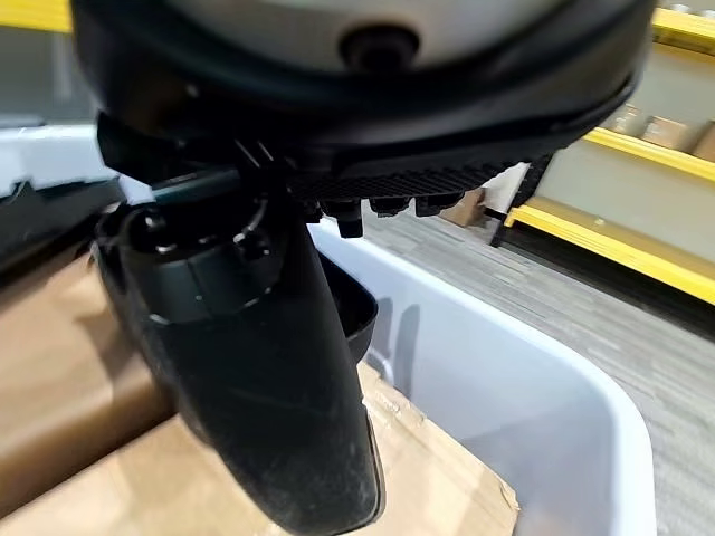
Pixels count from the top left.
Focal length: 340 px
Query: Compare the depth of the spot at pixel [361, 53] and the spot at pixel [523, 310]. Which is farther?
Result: The spot at pixel [523, 310]
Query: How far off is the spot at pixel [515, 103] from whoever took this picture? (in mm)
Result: 47 millimeters
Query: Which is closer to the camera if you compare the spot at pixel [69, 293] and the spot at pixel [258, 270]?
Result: The spot at pixel [258, 270]
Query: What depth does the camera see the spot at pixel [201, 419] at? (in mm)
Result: 72 millimeters
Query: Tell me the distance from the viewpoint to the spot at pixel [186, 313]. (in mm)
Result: 60 millimeters
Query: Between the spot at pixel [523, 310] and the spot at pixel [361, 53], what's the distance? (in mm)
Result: 1181 millimeters
